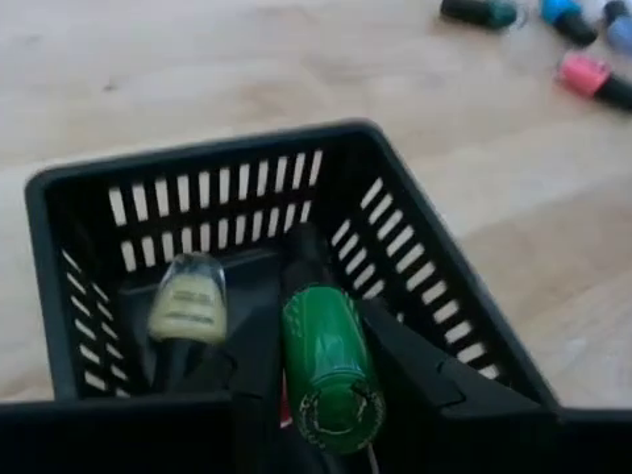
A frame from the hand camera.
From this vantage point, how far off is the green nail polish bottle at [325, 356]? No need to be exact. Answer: 8 centimeters.
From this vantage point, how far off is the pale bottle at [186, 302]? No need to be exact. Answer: 14 centimeters.
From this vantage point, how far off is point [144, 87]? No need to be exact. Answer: 21 centimeters.
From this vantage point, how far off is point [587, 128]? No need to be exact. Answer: 28 centimeters.
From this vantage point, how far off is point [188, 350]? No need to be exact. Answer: 13 centimeters.
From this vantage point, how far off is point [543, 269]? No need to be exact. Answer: 21 centimeters.
